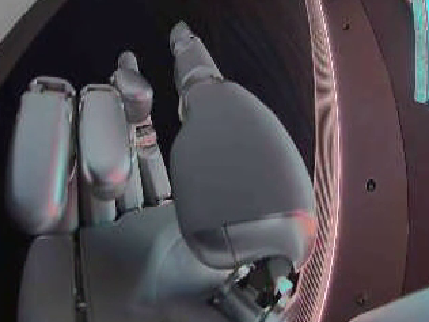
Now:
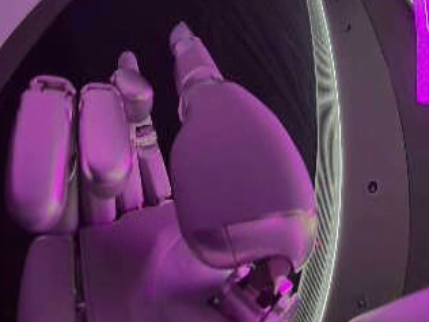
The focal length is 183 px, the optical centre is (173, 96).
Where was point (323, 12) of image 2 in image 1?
[322, 12]
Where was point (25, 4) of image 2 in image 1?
[21, 3]
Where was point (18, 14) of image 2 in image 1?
[15, 13]
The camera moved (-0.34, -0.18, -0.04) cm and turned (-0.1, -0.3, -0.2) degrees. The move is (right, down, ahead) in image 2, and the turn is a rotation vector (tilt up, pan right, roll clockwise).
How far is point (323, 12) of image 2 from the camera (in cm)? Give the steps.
In image 1: (322, 12)
Lens distortion: too large to triangulate
Depth ≈ 177.4 cm
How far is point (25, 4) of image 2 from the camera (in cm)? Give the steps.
In image 1: (21, 3)
Lens distortion: too large to triangulate
Depth ≈ 15.4 cm
